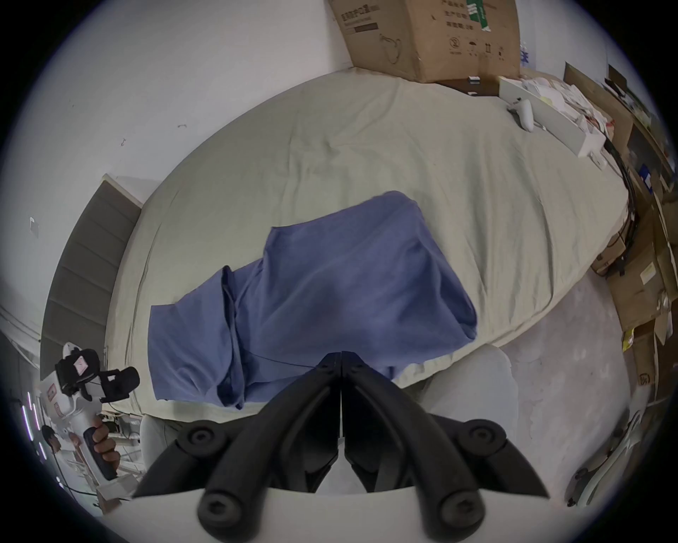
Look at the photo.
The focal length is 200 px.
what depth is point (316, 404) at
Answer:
2.6 in
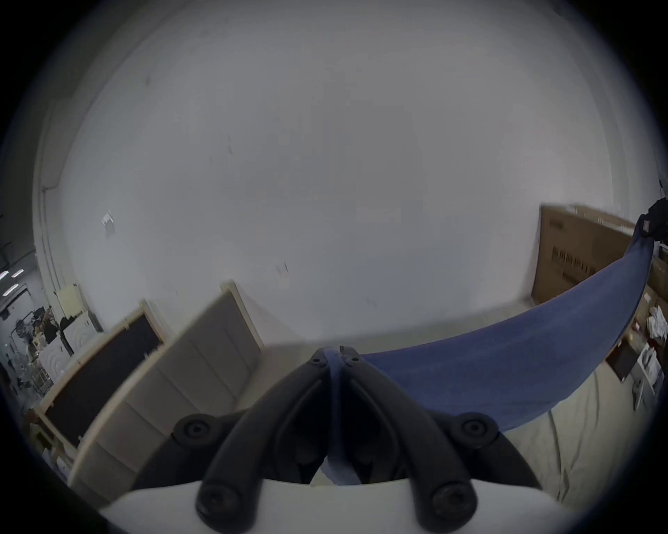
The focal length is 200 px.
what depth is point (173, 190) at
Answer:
27.1 in
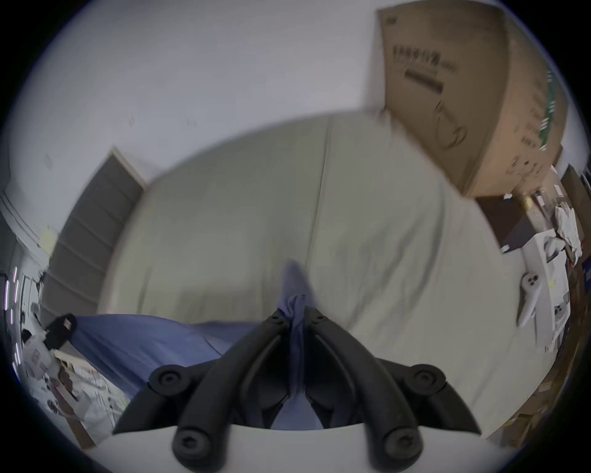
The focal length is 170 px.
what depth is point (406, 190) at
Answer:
13.8 in
